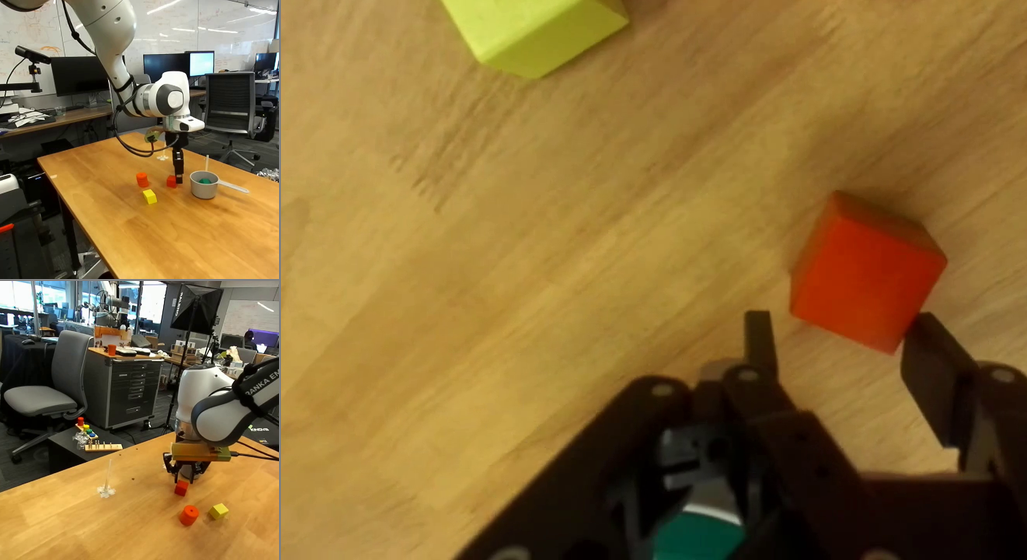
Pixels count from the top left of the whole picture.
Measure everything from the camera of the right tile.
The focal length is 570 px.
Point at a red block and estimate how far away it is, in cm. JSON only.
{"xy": [867, 280], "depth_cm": 15.3}
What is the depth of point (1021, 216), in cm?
17.2
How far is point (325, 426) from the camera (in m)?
0.23
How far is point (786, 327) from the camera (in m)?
0.19
